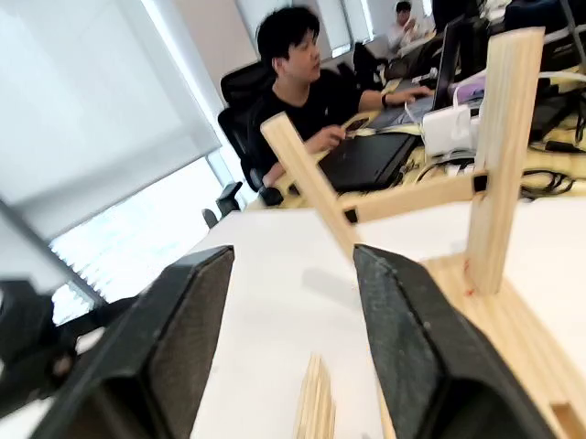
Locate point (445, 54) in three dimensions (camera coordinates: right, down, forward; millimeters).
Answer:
(414, -491, 751)

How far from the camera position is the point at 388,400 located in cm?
7.3

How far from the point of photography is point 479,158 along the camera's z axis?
234mm

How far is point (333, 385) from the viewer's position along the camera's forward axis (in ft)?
0.867

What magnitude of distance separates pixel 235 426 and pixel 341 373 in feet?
0.368

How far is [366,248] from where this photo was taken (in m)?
0.093

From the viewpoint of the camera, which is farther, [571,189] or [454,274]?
[571,189]

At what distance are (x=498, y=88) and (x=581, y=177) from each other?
12.94 inches

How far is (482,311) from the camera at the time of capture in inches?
9.72

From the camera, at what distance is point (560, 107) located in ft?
1.816

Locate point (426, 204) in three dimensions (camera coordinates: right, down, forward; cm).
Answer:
(11.7, -2.7, 24.3)

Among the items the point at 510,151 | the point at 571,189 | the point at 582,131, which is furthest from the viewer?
the point at 582,131

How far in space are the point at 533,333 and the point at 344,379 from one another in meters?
0.159

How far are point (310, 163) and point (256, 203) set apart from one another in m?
0.530

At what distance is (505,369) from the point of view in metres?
0.051

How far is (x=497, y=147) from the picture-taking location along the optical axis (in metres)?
0.205

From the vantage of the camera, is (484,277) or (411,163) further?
(411,163)

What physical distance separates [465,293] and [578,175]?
31.0cm

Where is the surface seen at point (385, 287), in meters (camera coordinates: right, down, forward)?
(0.025, 0.014, 0.074)

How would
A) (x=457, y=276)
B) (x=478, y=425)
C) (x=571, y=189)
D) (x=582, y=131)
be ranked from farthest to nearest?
(x=582, y=131) > (x=571, y=189) > (x=457, y=276) > (x=478, y=425)

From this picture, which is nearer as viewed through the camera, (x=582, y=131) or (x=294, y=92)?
(x=582, y=131)

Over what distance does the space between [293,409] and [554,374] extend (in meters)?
0.205

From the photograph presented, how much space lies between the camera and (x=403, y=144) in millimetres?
683
